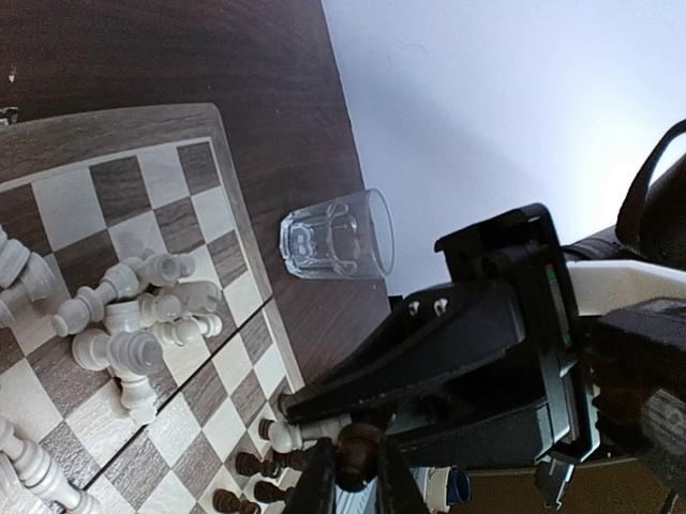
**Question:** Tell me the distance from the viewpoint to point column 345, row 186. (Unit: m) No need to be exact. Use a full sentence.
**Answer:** From where the picture was taken, point column 345, row 186 is about 0.51 m away.

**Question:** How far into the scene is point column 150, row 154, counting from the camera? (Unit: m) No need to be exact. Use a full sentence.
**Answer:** Point column 150, row 154 is at a depth of 0.16 m.

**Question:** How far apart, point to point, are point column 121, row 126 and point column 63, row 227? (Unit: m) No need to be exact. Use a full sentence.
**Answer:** Point column 121, row 126 and point column 63, row 227 are 0.06 m apart.

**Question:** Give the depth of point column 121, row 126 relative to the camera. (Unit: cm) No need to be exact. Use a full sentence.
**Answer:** The distance from the camera to point column 121, row 126 is 14 cm.

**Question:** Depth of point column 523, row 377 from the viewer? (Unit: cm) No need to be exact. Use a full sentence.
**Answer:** From the lens, point column 523, row 377 is about 11 cm away.

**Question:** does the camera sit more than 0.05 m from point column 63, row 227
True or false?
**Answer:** True.

